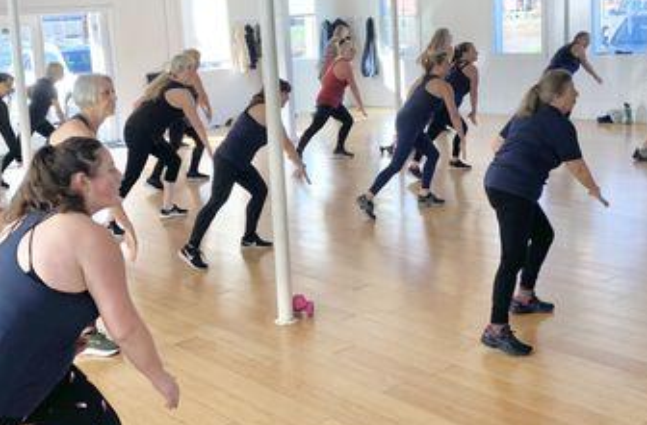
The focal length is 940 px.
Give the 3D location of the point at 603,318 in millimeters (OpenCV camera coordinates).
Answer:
(1439, 543, 4845)

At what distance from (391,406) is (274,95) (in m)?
1.86

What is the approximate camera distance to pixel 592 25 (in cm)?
1304

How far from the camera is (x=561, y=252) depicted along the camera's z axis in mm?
6128

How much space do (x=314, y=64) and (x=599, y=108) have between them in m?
5.24

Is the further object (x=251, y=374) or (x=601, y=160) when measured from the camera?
(x=601, y=160)

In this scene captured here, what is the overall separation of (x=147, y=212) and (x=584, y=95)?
7344 millimetres

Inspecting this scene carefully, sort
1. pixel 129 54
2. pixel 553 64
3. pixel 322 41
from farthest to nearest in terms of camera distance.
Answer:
pixel 322 41 > pixel 129 54 > pixel 553 64

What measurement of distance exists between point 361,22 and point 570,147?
12.5m

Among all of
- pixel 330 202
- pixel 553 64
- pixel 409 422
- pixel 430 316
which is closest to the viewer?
pixel 409 422

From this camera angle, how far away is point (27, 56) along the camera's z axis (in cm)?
1287

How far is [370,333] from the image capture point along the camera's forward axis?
15.9 feet

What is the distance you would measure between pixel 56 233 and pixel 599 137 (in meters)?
10.0

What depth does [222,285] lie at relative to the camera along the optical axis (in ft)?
19.4

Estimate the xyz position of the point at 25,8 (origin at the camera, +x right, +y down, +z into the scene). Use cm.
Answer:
(-397, -273, 1250)

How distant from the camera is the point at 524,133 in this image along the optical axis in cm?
430

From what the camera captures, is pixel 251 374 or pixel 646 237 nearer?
pixel 251 374

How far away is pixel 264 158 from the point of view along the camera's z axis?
10.9 m

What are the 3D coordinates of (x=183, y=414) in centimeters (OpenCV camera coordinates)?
(-59, 85, 399)

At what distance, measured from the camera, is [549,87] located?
4.19 meters

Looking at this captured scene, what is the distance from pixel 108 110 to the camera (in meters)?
4.46

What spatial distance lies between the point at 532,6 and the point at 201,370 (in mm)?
10641

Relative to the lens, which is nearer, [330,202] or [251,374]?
[251,374]
